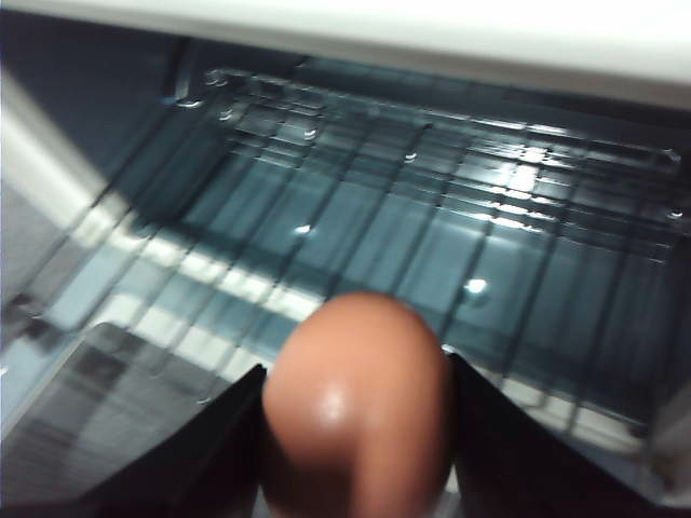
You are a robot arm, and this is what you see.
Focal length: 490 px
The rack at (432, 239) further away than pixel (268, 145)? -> No.
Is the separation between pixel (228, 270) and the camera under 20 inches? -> Yes.
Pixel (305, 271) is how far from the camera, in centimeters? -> Roughly 26.6 centimeters.
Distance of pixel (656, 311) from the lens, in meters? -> Roughly 0.217 meters.
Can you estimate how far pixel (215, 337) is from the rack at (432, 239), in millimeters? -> Roughly 132 millimeters.
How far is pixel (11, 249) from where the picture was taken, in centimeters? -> Roughly 34.8 centimeters.
